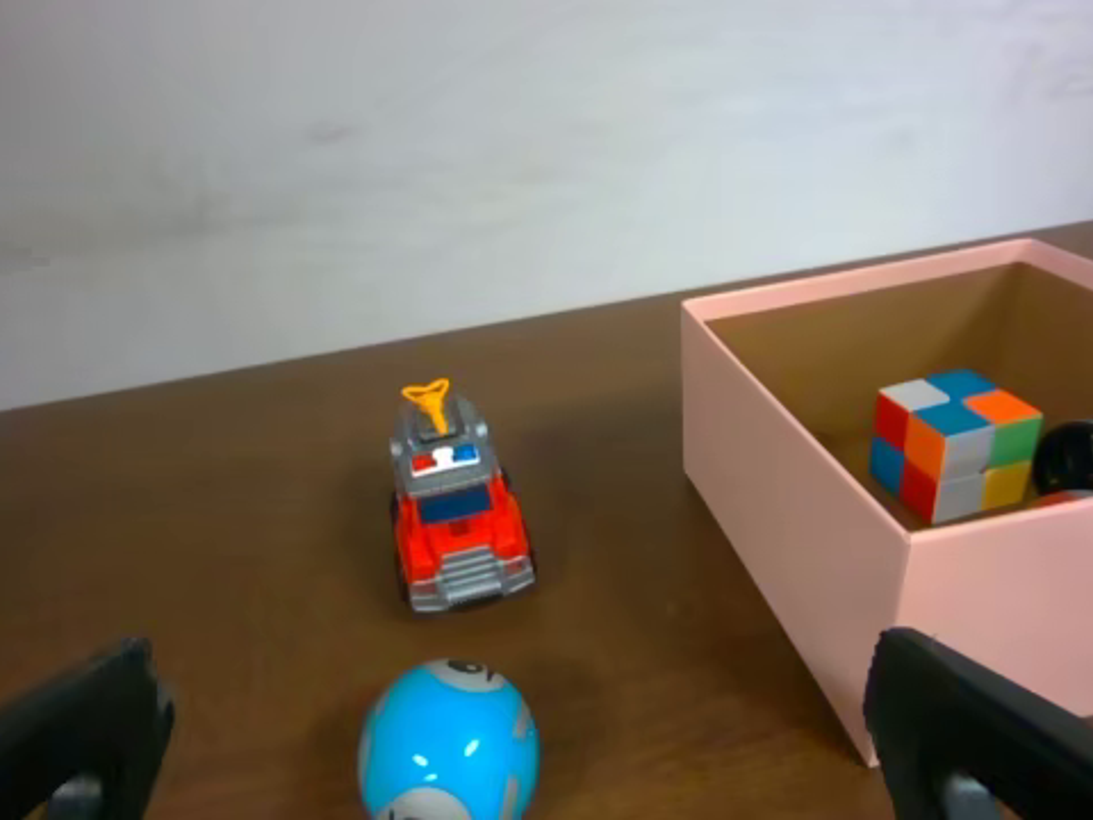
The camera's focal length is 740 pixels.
If a cursor that belongs on the cube at pixel 955,445 sat on the blue ball instead, which way would it be off, left or right? left
If they were exactly equal in size, which would fill more of the frame: the toy truck or the blue ball? the blue ball
Leaving out the nearer of the blue ball and the cube at pixel 955,445 to the camera, is the cube at pixel 955,445 the one left? yes
If the cube at pixel 955,445 rolls and bumps the blue ball, does the blue ball get pushed left or right as the camera sees it? left
